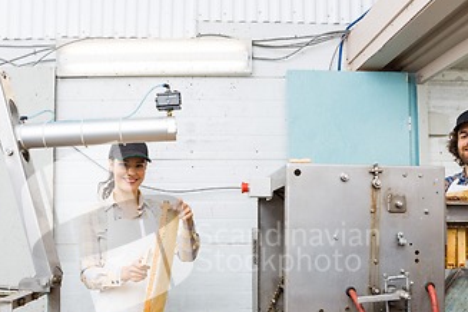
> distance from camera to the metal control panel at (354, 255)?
I'd estimate 156.0 cm.
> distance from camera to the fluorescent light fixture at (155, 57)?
I'd estimate 327.8 cm.
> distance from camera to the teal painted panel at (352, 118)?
I'd estimate 325.2 cm.
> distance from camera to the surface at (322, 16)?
I'd estimate 333.4 cm.
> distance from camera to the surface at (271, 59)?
I'd estimate 334.0 cm.
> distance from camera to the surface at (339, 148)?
I'd estimate 326.5 cm.
